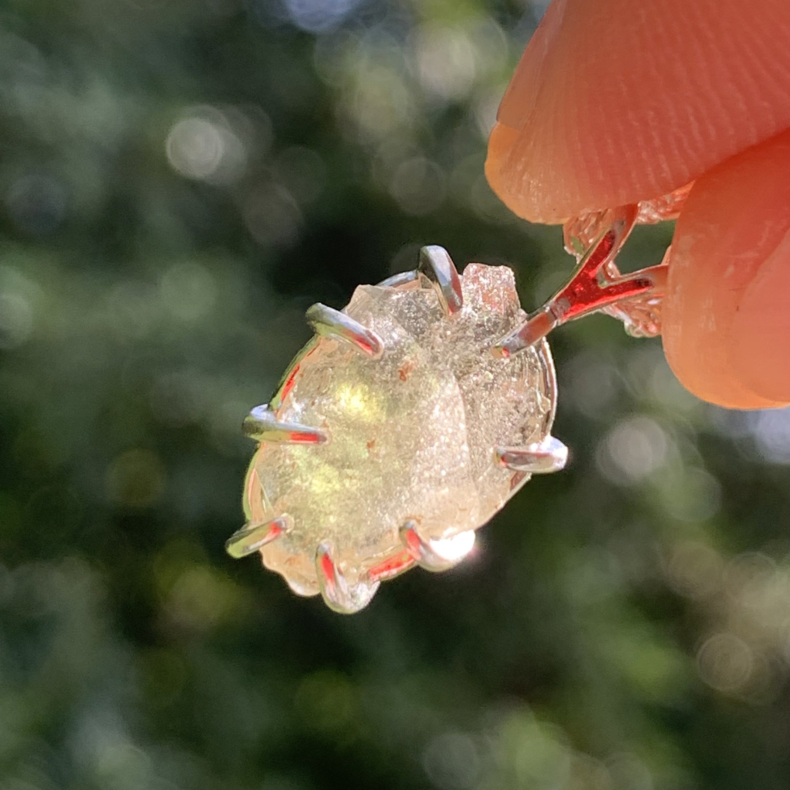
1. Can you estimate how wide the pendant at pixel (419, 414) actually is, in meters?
around 0.014 m
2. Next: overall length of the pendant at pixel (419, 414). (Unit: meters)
around 0.028 m
